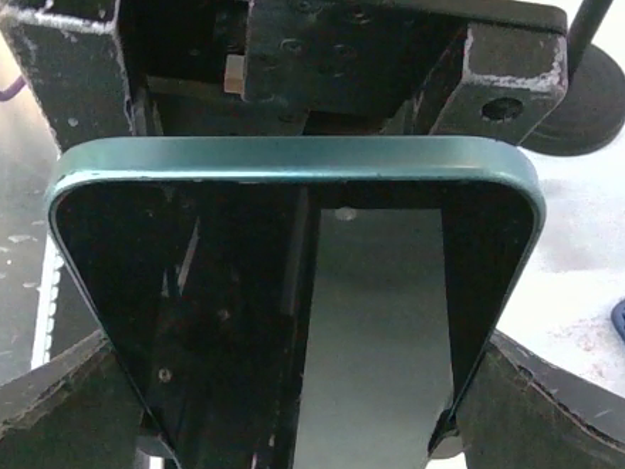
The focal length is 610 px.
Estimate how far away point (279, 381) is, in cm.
12.4
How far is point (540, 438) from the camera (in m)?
0.090
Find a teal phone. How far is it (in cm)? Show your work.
Pixel: (297, 265)
Opposite edges: (95, 314), (497, 314)
Size in the image = 497 - 95 = 402 px
Real size ≈ 6.9 cm
Distance = focal length × real size / size in the image = 610 × 6.9 / 402 = 10.5 cm
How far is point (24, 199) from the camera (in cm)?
42.0
